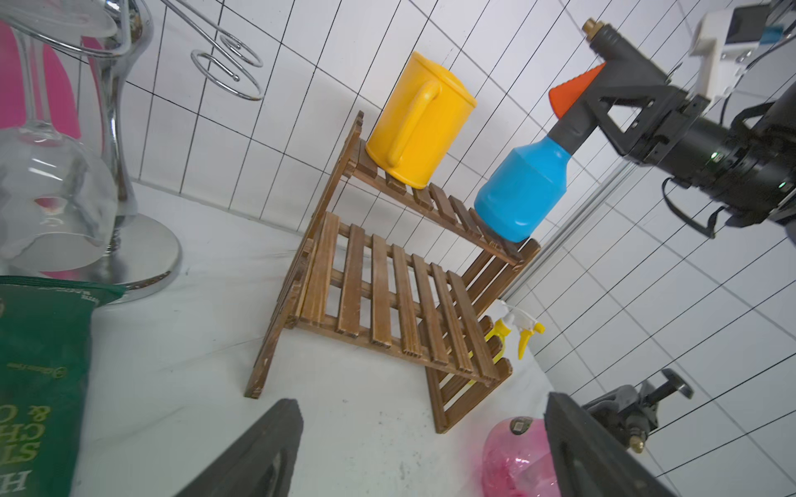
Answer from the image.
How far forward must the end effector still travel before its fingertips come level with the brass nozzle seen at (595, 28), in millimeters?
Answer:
289mm
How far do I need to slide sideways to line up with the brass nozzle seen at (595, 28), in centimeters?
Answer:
Right: 19cm
